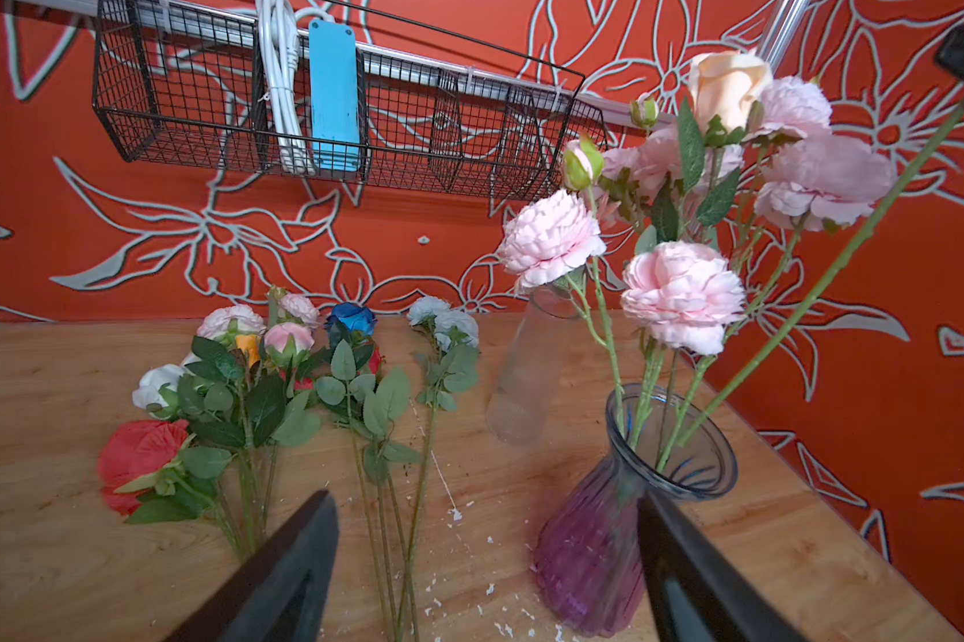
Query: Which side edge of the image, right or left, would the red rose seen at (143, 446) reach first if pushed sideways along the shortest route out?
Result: left
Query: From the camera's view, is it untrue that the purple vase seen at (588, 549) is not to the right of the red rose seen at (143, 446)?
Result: yes
